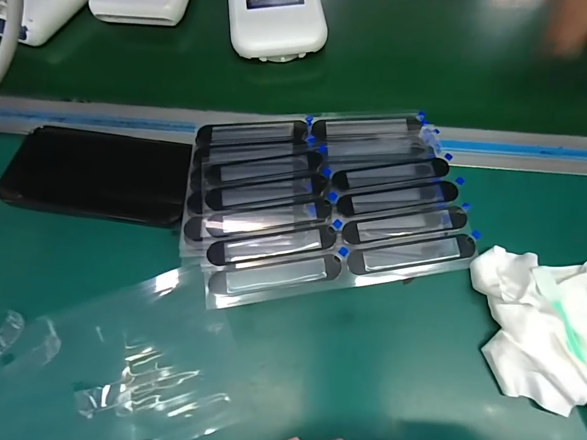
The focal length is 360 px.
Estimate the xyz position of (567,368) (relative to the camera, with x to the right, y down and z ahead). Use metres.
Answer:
(0.170, 0.092, 0.215)

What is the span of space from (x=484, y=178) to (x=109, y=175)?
581mm

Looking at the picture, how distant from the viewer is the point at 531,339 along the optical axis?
0.727 ft

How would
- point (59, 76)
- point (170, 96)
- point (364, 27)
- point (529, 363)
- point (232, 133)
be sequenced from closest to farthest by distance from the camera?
point (529, 363) < point (232, 133) < point (59, 76) < point (170, 96) < point (364, 27)

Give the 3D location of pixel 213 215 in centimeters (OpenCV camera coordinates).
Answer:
(-5.2, -0.3, 24.1)

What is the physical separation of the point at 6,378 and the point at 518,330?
33.3cm

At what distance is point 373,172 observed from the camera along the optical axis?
0.248 meters

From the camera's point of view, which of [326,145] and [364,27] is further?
[364,27]

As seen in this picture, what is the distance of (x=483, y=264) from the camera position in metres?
0.253

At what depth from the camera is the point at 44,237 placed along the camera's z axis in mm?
372

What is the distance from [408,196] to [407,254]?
3.8 cm

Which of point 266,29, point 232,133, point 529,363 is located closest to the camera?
point 529,363

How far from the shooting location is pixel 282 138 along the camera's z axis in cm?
26.7

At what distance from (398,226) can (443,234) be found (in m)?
0.029

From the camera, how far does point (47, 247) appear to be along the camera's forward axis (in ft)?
1.234

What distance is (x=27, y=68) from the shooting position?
393mm

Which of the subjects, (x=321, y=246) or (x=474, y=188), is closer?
(x=321, y=246)

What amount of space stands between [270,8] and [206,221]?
0.806 feet

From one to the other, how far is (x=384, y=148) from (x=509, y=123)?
0.544 meters

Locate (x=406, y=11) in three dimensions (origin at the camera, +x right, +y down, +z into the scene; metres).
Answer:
(0.240, -0.442, 0.736)

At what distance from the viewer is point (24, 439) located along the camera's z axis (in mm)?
242

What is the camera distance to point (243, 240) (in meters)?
0.234

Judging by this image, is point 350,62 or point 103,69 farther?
point 350,62
